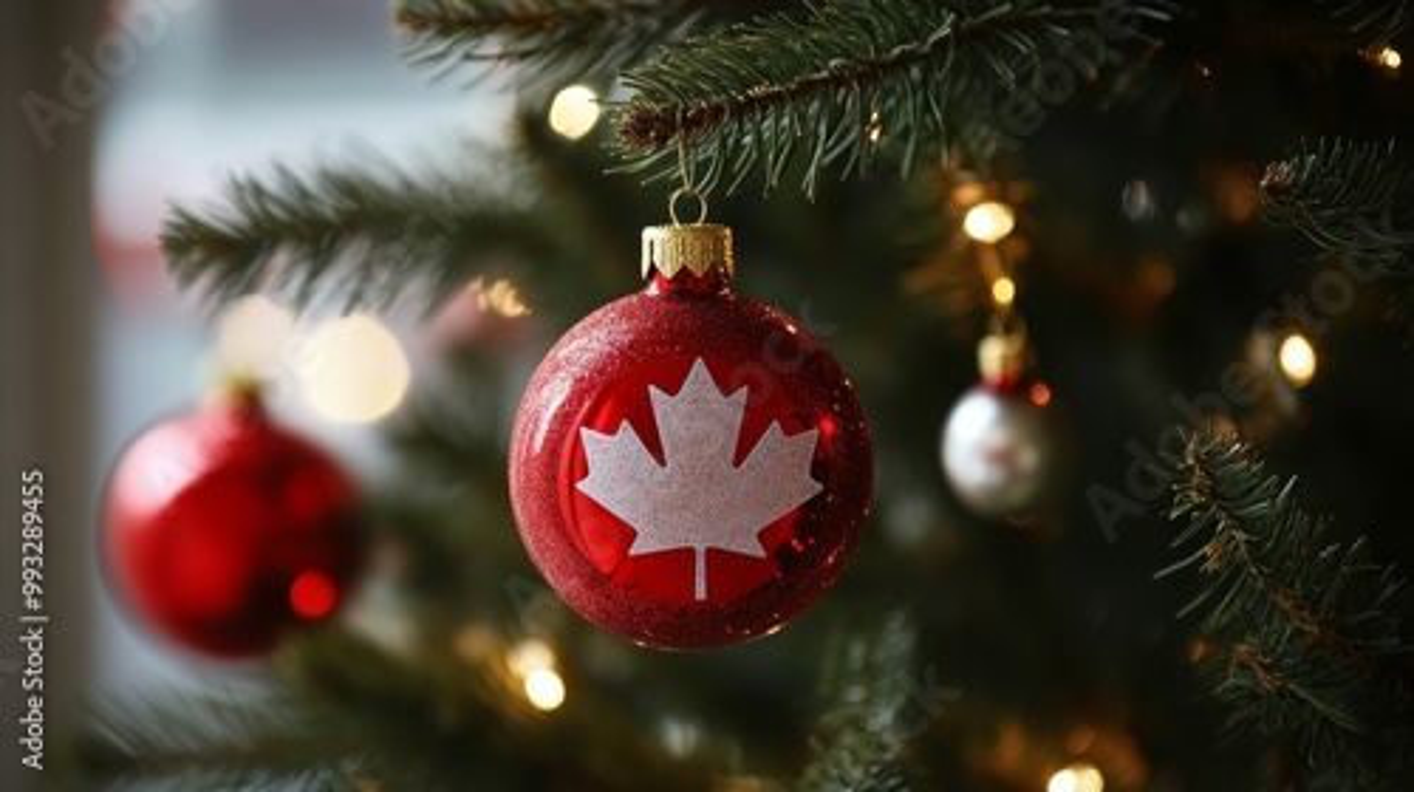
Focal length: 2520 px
Prompt: how long is the ornament hanging loop at (685, 188)
Response: 0.8 in.

Prompt: Which one is closer up, the red christmas ornament at (691, 456) or the pine branch at (349, 233)?
Response: The red christmas ornament.

Prompt: For my lab report, what is the width of the red christmas ornament at (691, 456)?
Response: 3.0 in.

Prompt: How far would I have to move to get from the red christmas ornament at (691, 456) to the ornament hanging loop at (685, 188) in a straight line?
Response: 2.4 in.

